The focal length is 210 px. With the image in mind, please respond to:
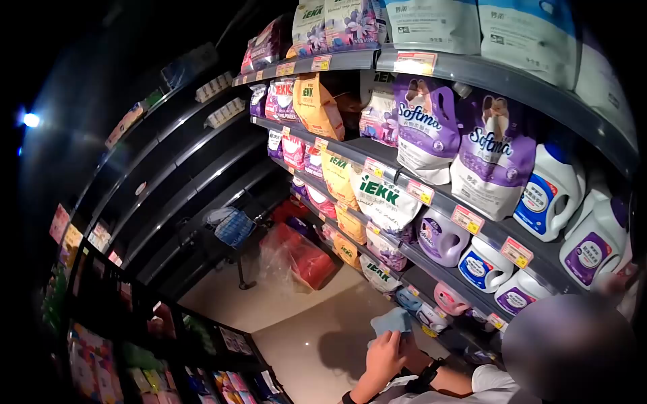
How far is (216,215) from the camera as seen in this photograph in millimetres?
1663

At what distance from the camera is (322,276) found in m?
1.663

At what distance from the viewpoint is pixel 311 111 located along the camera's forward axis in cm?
58.0

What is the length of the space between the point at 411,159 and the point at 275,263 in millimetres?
1457

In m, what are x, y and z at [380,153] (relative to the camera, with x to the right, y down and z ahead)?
(0.144, -0.180, 0.564)

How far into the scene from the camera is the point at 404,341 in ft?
1.328

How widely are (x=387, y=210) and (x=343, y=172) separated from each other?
0.246m

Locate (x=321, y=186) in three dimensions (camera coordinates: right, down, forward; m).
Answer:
(-0.047, -0.153, 1.042)

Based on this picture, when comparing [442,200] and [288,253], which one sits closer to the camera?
[442,200]

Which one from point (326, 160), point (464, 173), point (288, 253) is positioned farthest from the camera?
point (288, 253)

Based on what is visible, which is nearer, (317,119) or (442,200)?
(442,200)

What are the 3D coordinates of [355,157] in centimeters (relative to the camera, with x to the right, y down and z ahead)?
(7.5, -18.0, 60.9)

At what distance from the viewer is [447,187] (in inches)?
16.46

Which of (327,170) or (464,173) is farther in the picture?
(327,170)

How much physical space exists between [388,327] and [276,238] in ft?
4.545

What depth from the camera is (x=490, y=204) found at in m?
0.314

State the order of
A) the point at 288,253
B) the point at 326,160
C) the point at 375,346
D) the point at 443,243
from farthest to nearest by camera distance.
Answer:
the point at 288,253 → the point at 326,160 → the point at 443,243 → the point at 375,346

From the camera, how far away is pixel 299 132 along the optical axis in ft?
2.680

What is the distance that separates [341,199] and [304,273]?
94.3cm

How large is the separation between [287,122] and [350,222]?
2.023ft

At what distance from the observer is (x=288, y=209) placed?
87.75 inches

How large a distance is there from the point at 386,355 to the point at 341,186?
643 mm

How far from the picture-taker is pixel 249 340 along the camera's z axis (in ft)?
4.846
